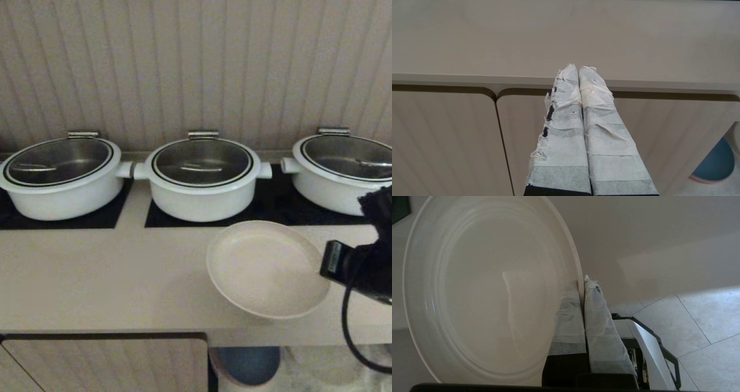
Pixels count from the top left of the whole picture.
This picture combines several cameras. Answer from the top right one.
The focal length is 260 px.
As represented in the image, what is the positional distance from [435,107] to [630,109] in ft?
1.06

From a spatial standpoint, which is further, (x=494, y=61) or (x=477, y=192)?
(x=477, y=192)

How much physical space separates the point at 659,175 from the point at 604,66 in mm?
325

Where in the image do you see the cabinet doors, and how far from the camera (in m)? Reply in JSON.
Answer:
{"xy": [401, 151], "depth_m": 0.522}

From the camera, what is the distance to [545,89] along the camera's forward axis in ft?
1.33

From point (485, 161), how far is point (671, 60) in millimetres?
413

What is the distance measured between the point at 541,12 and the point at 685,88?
30.4cm

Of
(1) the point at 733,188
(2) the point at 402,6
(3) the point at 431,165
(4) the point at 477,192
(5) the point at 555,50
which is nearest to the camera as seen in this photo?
(5) the point at 555,50

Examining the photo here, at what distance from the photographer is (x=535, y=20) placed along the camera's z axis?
493mm

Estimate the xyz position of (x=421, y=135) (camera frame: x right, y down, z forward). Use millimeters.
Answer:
(-274, 71, 479)

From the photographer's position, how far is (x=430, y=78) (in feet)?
1.25

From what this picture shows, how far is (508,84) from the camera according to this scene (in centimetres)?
39.5

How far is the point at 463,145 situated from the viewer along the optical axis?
50.5 centimetres

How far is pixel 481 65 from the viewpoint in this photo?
1.303 ft

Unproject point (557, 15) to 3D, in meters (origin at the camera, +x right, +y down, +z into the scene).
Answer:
(-0.018, -0.165, 0.512)

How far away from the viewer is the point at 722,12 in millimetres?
552

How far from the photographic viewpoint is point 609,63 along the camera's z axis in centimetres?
41.4

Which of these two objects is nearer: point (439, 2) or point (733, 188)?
point (439, 2)
